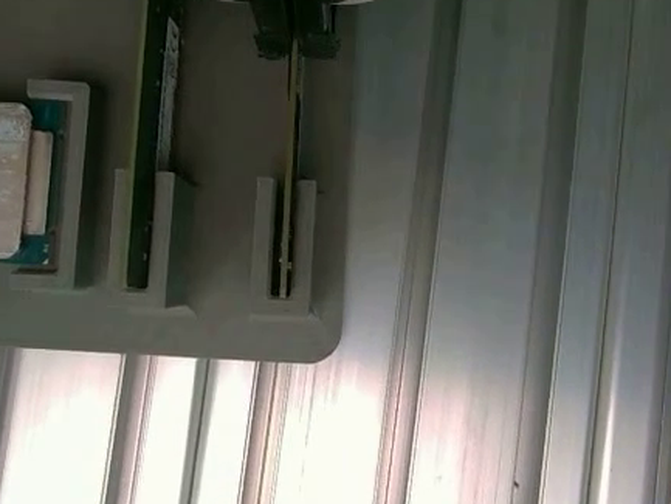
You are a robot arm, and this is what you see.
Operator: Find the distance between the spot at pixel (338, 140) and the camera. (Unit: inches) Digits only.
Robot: 7.1
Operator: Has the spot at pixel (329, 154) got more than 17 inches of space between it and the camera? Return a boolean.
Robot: false
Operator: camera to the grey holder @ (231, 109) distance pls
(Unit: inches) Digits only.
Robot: 7.0
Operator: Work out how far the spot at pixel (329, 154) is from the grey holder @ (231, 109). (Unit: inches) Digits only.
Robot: 1.2
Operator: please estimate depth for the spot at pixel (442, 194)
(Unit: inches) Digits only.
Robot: 7.3
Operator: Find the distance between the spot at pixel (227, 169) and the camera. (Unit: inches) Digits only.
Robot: 7.0
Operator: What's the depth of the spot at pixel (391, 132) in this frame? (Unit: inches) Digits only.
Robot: 7.3
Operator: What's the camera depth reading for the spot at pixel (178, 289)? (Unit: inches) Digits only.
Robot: 6.6
